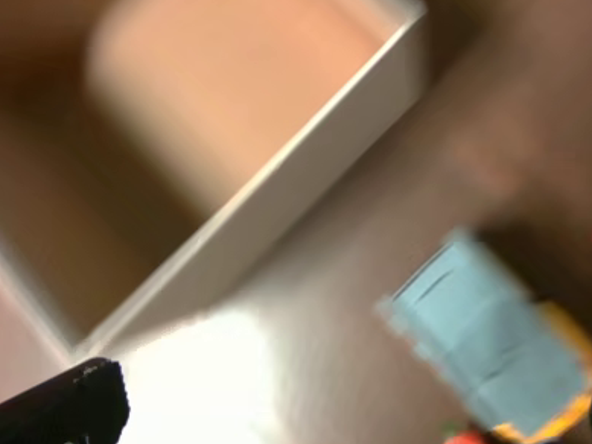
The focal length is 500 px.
what depth is the spot at [69, 177] at
Give it in m.
~0.322 metres.
Depth check: which is nearer the camera, the spot at [89, 300] or the spot at [172, 428]?
The spot at [89, 300].
camera to the spot at [381, 120] distance pls
Give it in m.
~0.244 metres.
is the spot at [29, 35] nearer to camera compared to the spot at [531, 327]
Reply YES or NO.
NO.
What distance is the spot at [197, 324] from the camera at in m?
~0.302 metres.
What is the Euclidean distance between the spot at [29, 35] and the spot at [69, 177] in m?
~0.083 metres.
Compute the norm of the vector from the spot at [172, 428] to the spot at [197, 324]. Give it in m.
~0.064 metres.
